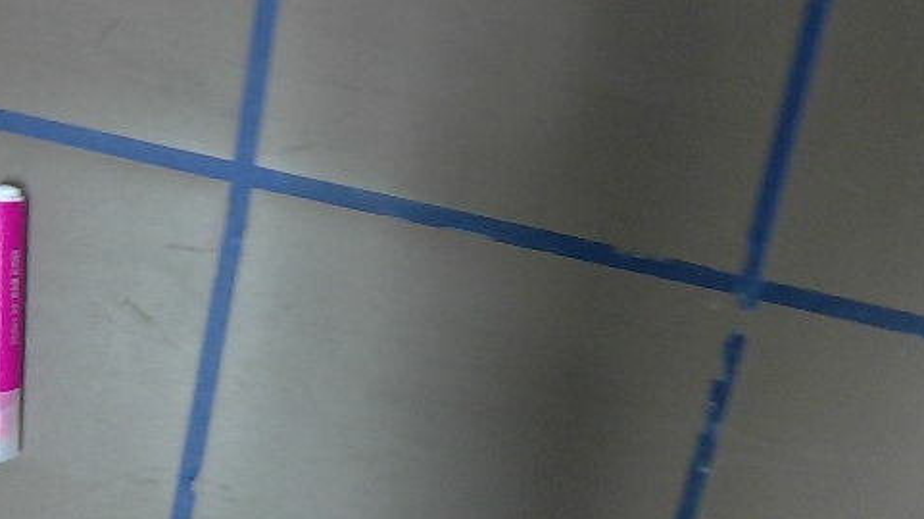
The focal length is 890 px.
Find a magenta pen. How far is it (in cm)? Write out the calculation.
Pixel: (8, 204)
Endpoints: (4, 460), (7, 185)
Span in pixels = √((7 − 4)² + (460 − 185)²) = 275 px
Actual span ≈ 13.7 cm
Distance = focal length × actual span ÷ span in pixels = 890 × 13.7 ÷ 275 = 44.3 cm
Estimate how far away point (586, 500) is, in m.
0.440
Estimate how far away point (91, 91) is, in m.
0.409
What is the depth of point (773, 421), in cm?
43.0
